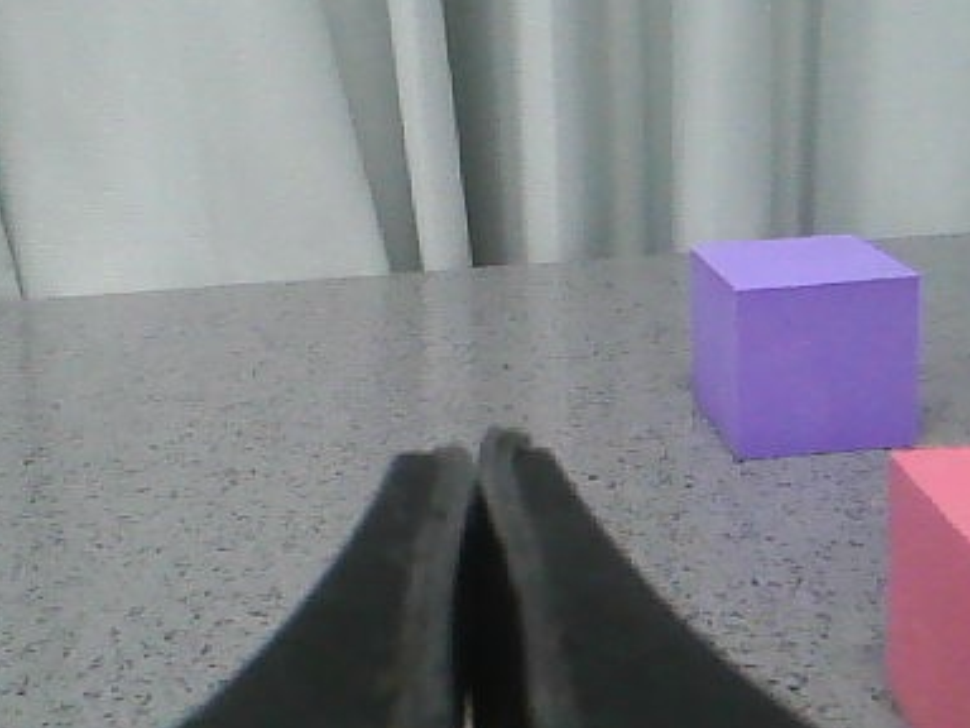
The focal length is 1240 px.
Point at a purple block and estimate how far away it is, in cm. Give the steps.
Position in the image: (807, 324)
Edges: (694, 350), (919, 341)
Size in the image = √((919 - 694)² + (350 - 341)²) = 225 px
Physical size ≈ 7.8 cm
Distance from the camera = focal length · physical size / size in the image = 1240 · 7.8 / 225 = 43.0 cm
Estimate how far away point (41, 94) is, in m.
0.653
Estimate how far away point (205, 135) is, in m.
0.657
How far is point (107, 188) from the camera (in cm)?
66.5
